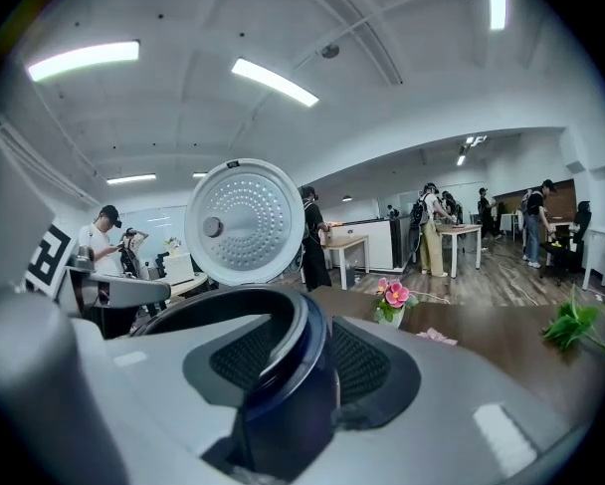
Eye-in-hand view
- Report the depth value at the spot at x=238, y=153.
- 3.99 m.
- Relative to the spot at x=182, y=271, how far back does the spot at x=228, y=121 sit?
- 1.42 m.
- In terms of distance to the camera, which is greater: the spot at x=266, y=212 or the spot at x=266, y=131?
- The spot at x=266, y=131.
